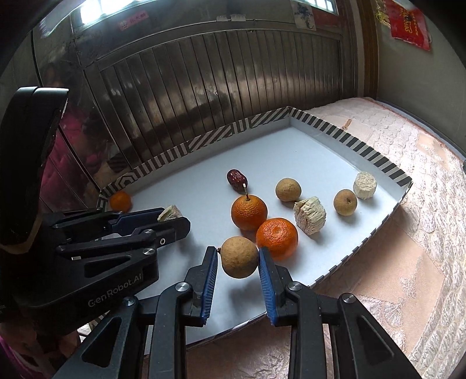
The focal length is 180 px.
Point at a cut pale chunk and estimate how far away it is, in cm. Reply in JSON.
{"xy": [309, 212], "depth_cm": 13.3}
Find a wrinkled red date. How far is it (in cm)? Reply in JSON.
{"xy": [235, 178], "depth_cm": 19.1}
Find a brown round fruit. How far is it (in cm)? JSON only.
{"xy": [345, 201], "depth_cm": 13.8}
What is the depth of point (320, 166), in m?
0.201
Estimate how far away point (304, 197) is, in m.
0.175
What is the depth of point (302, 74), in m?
0.327
